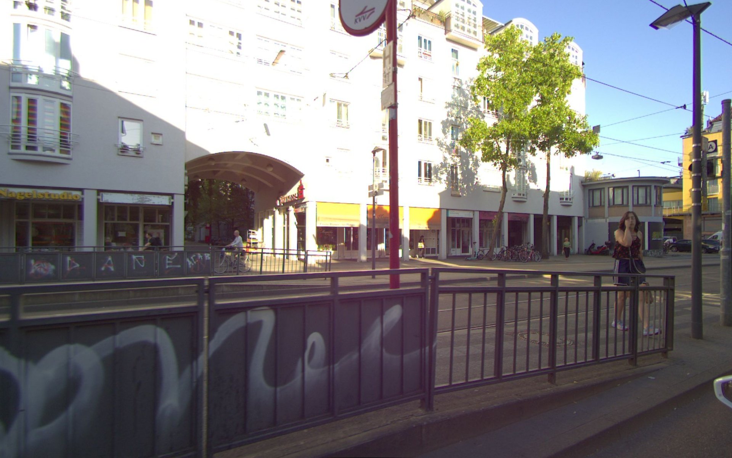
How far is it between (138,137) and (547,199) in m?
30.7

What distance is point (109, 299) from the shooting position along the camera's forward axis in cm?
835

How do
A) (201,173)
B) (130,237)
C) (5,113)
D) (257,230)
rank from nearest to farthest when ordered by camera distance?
1. (5,113)
2. (130,237)
3. (201,173)
4. (257,230)

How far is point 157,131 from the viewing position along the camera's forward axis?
1739 cm

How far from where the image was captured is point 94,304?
807 centimetres

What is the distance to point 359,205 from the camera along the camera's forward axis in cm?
2305

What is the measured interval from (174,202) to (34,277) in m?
8.82

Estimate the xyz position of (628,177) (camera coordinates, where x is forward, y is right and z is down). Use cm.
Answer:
(3260, 2259, -452)

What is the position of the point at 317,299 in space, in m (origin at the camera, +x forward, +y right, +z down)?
(9.38, -1.28, 1.61)

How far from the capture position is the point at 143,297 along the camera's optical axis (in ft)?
28.2

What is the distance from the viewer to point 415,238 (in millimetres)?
28974

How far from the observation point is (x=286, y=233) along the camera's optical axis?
23897 millimetres

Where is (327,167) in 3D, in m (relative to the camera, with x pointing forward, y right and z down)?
(21.91, -2.42, -3.61)

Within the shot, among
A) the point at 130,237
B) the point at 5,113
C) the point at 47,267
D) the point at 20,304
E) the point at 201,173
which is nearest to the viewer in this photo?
the point at 20,304

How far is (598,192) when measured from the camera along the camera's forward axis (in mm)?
34971

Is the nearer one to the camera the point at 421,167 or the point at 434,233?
the point at 421,167

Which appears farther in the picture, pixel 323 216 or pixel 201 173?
pixel 201 173

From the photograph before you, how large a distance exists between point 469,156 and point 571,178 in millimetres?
13492

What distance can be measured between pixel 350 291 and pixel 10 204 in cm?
1722

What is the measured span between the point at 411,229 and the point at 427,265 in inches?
348

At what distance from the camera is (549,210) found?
33.3 meters

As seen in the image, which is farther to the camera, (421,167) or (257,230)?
(257,230)

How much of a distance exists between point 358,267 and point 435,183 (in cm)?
1034
